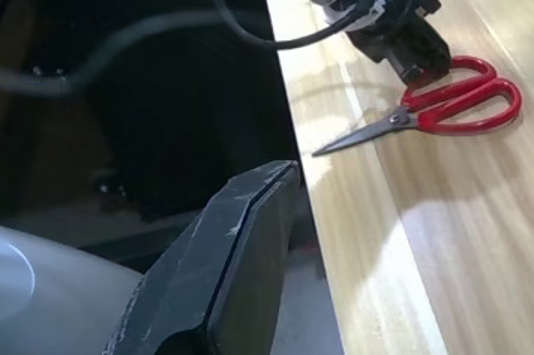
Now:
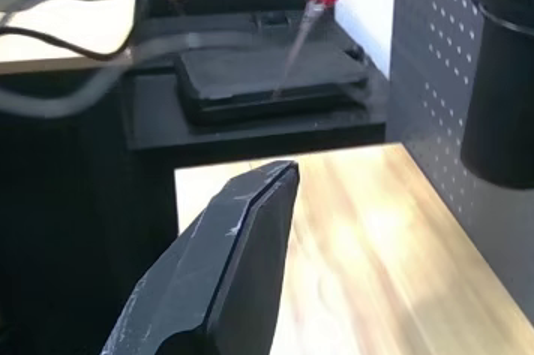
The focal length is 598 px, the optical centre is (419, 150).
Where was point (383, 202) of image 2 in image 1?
[507, 8]
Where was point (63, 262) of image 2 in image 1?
[158, 94]
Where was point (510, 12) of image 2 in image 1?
out of view
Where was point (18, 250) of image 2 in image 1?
[113, 82]
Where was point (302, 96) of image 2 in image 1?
out of view
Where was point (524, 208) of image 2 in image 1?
out of view
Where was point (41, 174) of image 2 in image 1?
out of view
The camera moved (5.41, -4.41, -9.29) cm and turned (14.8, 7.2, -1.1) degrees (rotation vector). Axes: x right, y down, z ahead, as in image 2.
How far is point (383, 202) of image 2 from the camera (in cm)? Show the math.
In image 1: (507, 8)
Lens distortion: small
Corrected for the turn = (507, 8) rotated by (-14.8, -7.2, 1.1) degrees = (431, 167)
Parallax in x = 431 - 383 = 48 px
Pixels from centre = 431 - 419 = 12 px
Depth = (focal length × move right - pixels from centre × move ahead) / parallax = (598 × 5.41 - 12 × (-9.29)) / 48 = (3235.18 - (-111.48)) / 48 = 3346.66 / 48 = 69.7 cm
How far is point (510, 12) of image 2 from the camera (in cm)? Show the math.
In image 1: out of view, so can't triangulate
Depth by eye ≈ 31.5 cm
